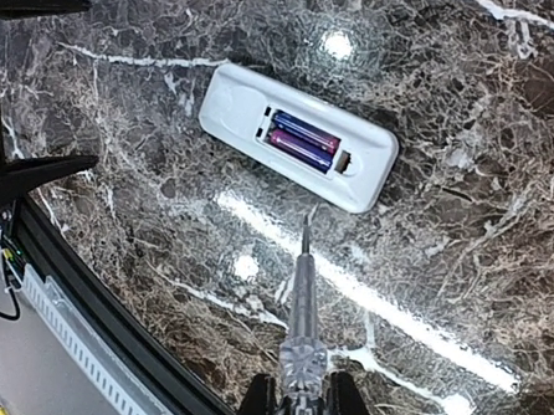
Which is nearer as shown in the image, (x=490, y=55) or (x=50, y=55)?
(x=490, y=55)

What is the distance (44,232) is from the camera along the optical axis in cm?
44.0

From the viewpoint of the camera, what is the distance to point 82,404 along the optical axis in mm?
436

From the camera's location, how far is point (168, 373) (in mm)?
347

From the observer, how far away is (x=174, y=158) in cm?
31.8

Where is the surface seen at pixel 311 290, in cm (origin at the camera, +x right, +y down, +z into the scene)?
(1.0, 2.4, 12.1)

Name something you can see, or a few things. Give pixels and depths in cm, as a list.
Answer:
- remote control (299,138): 23.8 cm

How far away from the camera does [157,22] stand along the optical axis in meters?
0.319

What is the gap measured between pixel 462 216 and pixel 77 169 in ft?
0.709

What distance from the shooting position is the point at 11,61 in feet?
1.557

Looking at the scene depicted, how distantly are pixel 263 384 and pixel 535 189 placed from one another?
17.9cm

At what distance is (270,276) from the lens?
11.08 inches

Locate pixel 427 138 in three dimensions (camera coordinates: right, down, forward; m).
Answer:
(0.082, -0.037, 0.219)

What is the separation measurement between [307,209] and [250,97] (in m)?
0.077

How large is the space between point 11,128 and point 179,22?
32.3cm

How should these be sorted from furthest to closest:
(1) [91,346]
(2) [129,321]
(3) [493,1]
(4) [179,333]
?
(1) [91,346]
(2) [129,321]
(4) [179,333]
(3) [493,1]

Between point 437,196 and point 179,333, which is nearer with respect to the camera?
point 437,196

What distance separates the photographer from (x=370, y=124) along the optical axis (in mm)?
221
